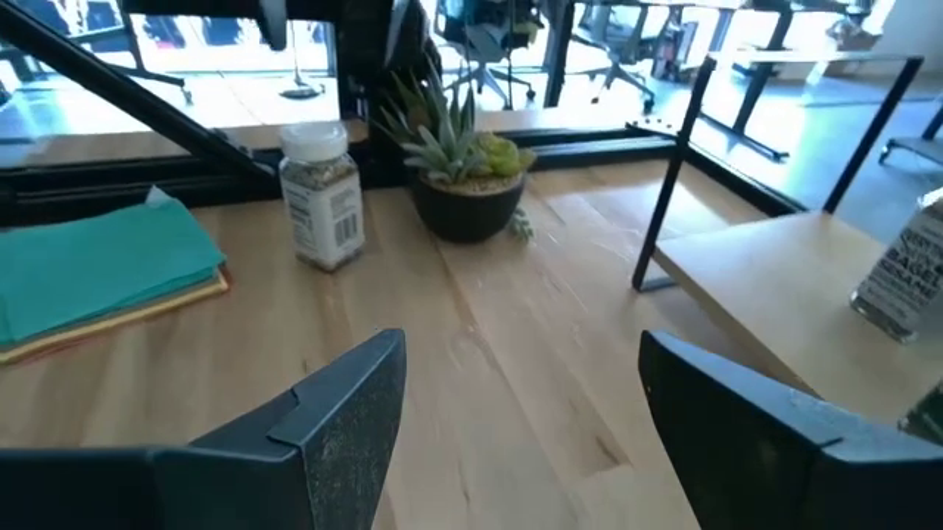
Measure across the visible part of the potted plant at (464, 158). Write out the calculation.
Physical size: about 13.4 cm
Edge pixels: (428, 80), (497, 229)
Apparent size = sqrt((497 - 428)^2 + (229 - 80)^2) = 164 px
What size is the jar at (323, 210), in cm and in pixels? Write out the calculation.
Physical size: about 10.9 cm
Edge pixels: (313, 123), (331, 270)
Apparent size = sqrt((331 - 313)^2 + (270 - 123)^2) = 148 px
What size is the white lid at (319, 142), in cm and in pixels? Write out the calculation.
Physical size: about 4.2 cm
Edge pixels: (282, 142), (346, 142)
Apparent size = 346 - 282 = 64 px
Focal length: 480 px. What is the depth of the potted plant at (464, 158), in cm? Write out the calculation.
Depth = focal length * physical size / apparent size = 480 * 13.4 / 164 = 39.2 cm
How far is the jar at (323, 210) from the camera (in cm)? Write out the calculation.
Depth = focal length * physical size / apparent size = 480 * 10.9 / 148 = 35.4 cm
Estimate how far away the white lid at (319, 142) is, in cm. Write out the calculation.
Depth = focal length * physical size / apparent size = 480 * 4.2 / 64 = 31.5 cm
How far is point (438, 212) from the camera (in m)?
0.395
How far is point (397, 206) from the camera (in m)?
0.463
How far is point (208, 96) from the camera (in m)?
2.662
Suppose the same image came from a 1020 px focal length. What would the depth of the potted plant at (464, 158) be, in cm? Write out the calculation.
Depth = focal length * physical size / apparent size = 1020 * 13.4 / 164 = 83.3 cm
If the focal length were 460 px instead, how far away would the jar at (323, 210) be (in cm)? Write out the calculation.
Depth = focal length * physical size / apparent size = 460 * 10.9 / 148 = 33.9 cm
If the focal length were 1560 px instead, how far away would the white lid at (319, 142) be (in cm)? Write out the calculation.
Depth = focal length * physical size / apparent size = 1560 * 4.2 / 64 = 102.4 cm
